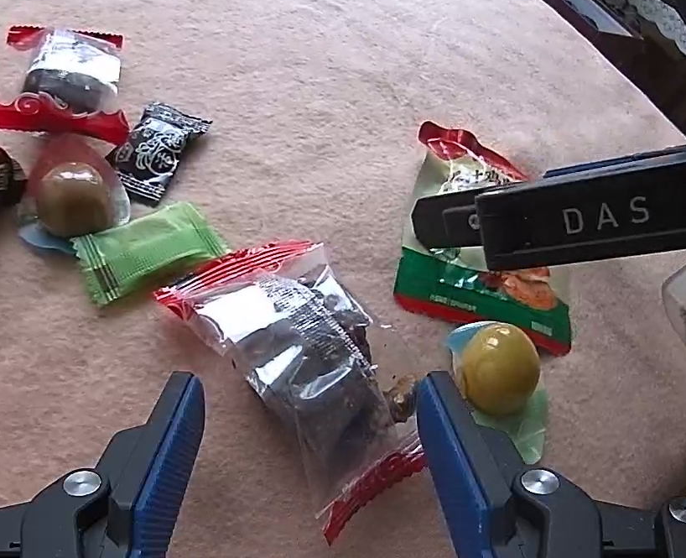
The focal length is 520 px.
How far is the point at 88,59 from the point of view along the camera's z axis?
160 mm

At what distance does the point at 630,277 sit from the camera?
0.223m

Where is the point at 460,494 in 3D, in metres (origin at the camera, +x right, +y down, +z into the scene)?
(0.021, 0.039, 0.085)

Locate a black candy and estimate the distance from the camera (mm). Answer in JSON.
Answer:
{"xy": [158, 149], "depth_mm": 176}

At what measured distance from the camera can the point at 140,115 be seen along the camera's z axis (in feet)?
0.639

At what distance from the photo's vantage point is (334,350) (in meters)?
0.131

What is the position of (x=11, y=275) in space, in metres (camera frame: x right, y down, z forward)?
(-0.103, 0.000, 0.137)

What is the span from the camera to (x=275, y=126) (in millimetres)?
213

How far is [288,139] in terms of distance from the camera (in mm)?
211

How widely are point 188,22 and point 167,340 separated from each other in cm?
18.7

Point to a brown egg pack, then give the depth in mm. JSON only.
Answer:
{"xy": [74, 195], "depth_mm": 144}

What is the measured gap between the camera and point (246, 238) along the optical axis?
0.172m

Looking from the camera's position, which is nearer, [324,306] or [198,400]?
[198,400]

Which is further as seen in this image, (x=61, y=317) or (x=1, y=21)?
(x=1, y=21)

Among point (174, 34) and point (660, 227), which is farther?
point (174, 34)

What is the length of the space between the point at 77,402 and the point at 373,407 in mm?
79

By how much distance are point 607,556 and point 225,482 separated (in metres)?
0.094

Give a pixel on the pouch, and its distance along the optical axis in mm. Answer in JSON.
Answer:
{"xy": [476, 292], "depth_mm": 182}

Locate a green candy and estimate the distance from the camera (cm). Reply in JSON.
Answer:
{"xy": [149, 250], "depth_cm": 15.1}

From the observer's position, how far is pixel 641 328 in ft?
0.675

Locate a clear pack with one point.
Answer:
(501, 367)
